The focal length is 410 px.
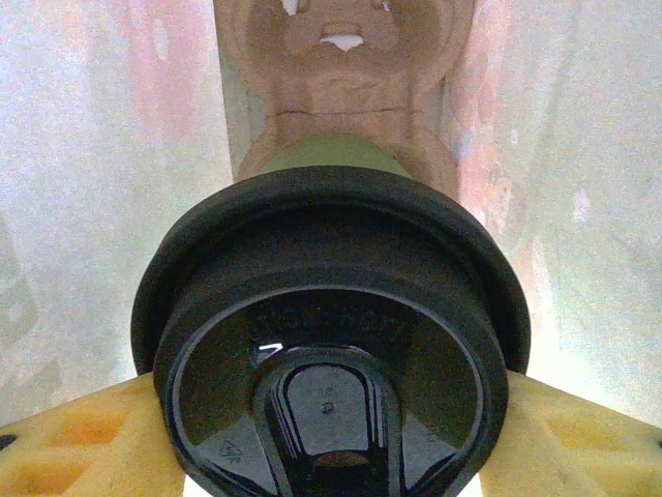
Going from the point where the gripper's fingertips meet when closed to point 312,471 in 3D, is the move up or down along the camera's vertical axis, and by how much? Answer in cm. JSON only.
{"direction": "down", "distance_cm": 2.0}

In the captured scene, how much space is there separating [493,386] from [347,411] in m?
0.032

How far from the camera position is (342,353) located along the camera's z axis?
0.082 m

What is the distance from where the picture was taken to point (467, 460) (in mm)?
91

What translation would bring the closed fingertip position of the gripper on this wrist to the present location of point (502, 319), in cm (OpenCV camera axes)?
(4.1, -1.6, 0.5)

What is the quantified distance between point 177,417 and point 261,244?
4.0 centimetres

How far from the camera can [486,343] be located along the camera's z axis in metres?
0.079

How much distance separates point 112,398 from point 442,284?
0.067 m

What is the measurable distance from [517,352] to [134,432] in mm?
86

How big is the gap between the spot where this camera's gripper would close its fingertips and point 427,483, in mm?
30

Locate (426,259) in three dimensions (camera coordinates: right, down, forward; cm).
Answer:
(2.0, 0.2, 8.4)

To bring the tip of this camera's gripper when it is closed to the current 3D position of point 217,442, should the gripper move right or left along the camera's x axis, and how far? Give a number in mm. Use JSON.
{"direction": "left", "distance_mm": 26}

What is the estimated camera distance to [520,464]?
7.4 centimetres

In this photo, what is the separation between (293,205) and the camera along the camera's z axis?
8.7 cm

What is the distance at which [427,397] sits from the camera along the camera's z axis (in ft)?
0.286

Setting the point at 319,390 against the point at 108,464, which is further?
the point at 319,390

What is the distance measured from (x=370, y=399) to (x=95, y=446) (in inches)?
2.06

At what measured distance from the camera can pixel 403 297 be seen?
0.076 meters

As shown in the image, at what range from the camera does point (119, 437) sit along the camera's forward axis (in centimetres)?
6.7

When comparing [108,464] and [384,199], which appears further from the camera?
[384,199]

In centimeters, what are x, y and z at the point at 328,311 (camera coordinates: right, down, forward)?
(0.0, 1.3, 8.3)

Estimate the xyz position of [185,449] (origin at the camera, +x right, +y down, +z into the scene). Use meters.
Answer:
(-0.030, 0.042, 0.084)

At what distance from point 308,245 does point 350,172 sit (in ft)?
0.061

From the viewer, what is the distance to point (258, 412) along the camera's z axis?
8.9cm
